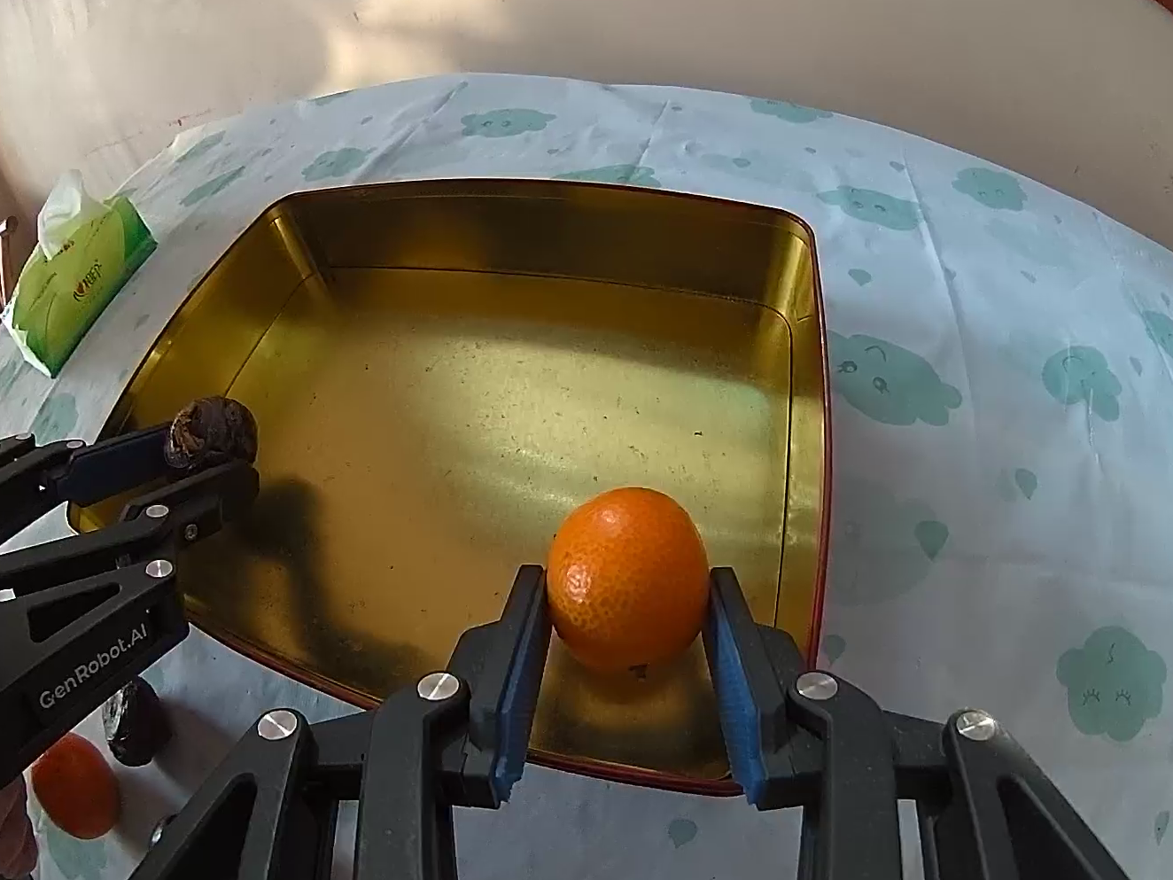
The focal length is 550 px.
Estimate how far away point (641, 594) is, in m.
0.100
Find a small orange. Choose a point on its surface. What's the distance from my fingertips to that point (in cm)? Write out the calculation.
Where the fingertips would meet: at (629, 595), depth ≈ 12.9 cm
Small orange: at (625, 556), depth ≈ 10.3 cm
Ahead = object depth - fingertip depth = 10.3 - 12.9 = -2.6 cm
Right of the fingertips ≈ -0.1 cm
Down from the fingertips ≈ -1.5 cm
Total distance = sqrt(ahead^2 + right^2 + down^2) = sqrt((-2.6)^2 + (-0.1)^2 + (-1.5)^2) = 3.0 cm
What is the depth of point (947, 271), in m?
0.234
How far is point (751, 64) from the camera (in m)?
0.406
